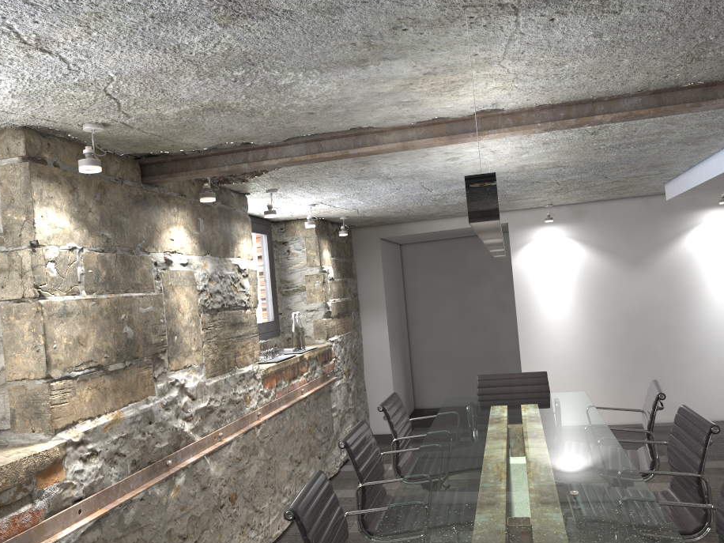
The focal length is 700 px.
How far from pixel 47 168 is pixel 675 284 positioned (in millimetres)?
5851

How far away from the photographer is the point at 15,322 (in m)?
2.35

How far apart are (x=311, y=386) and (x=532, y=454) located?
7.86 feet

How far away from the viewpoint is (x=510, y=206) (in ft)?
21.7

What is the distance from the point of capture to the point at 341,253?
669cm

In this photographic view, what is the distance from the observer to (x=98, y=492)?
98.2 inches

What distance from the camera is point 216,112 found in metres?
2.42

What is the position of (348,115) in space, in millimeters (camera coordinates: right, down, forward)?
(-52, -585, 2641)

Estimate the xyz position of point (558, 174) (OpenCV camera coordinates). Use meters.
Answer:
(1.31, -0.65, 4.72)

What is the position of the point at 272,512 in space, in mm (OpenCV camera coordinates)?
(-544, 1462, 4217)

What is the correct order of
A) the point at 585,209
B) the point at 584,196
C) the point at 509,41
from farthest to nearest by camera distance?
the point at 585,209 → the point at 584,196 → the point at 509,41

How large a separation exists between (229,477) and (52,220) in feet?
6.04

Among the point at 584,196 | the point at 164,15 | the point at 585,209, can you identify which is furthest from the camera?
the point at 585,209

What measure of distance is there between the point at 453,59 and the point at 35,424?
1809mm

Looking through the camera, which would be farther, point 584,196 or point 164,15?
point 584,196

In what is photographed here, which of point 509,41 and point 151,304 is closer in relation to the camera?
point 509,41

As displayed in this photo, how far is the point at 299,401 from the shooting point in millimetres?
4962

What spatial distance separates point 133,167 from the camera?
302 cm

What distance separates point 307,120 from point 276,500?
8.55 ft

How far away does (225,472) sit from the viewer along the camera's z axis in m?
3.67

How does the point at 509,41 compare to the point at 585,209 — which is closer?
the point at 509,41

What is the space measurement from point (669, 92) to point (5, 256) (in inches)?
97.5

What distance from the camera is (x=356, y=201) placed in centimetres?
519
